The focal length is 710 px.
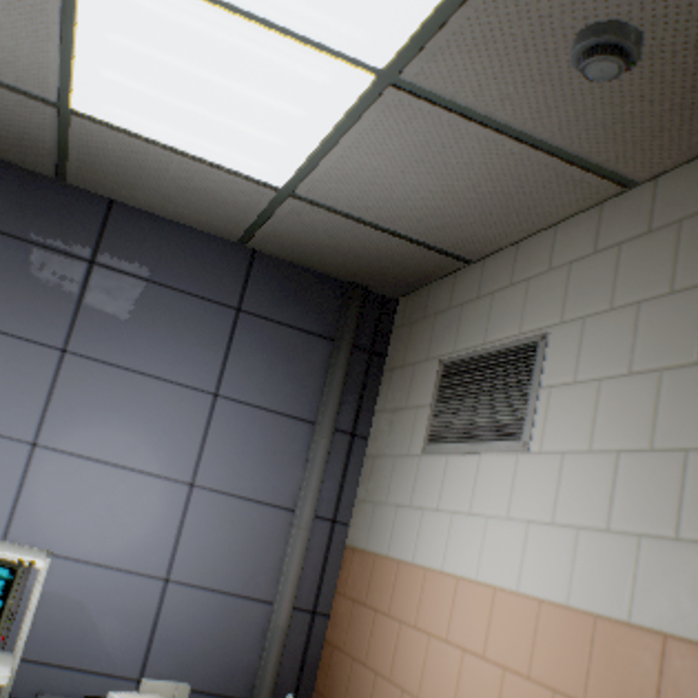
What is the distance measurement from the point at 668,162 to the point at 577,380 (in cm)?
77

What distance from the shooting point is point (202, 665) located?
348 cm

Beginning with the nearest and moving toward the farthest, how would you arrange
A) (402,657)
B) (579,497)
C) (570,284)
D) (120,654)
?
(579,497)
(570,284)
(402,657)
(120,654)

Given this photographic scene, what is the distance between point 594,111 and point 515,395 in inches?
43.5

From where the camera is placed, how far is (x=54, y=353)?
341 cm

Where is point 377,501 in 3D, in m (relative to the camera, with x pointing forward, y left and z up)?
(3.69, -0.13, -0.79)

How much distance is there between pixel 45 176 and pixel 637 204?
275 centimetres

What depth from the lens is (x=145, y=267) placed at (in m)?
3.67

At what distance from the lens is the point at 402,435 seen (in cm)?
368

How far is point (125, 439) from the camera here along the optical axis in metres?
3.49

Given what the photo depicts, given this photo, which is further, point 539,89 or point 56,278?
point 56,278

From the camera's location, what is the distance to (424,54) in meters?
2.14

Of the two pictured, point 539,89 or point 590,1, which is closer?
point 590,1

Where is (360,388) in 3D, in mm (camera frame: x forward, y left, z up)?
(4064, -40, -230)

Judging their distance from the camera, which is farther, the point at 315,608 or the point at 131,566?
the point at 315,608

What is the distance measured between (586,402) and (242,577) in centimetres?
202

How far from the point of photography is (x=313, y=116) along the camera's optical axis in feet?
8.40

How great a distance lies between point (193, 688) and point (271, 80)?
2850 millimetres

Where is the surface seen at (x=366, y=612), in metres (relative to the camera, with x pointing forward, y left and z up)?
(3.44, -0.07, -1.27)

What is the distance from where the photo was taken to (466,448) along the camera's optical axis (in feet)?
10.1

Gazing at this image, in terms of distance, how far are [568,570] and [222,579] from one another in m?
1.89

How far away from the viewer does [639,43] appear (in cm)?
192

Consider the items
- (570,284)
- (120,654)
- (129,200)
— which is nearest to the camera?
(570,284)
